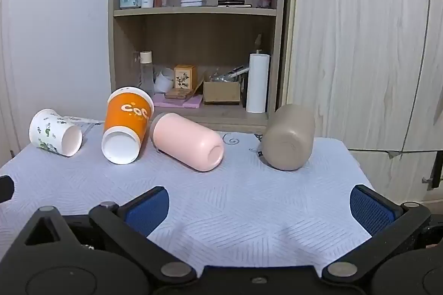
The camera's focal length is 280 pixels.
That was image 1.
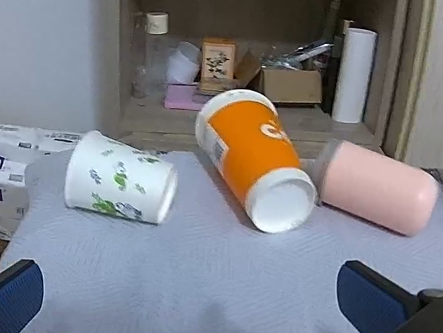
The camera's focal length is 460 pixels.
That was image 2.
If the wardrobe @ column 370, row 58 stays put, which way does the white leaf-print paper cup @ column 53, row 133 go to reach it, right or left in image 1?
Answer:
right
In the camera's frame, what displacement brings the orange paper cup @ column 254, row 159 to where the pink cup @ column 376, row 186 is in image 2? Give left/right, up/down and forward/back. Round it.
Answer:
right: 11 centimetres, then down: 2 centimetres, then back: 0 centimetres
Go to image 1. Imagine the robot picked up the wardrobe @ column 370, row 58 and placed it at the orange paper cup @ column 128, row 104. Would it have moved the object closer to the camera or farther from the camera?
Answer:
closer
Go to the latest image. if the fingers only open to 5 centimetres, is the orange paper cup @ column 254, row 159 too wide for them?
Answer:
yes
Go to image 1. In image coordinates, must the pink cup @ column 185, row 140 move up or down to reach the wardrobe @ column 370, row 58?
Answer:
up
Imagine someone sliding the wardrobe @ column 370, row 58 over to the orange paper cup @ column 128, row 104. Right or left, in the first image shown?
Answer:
left
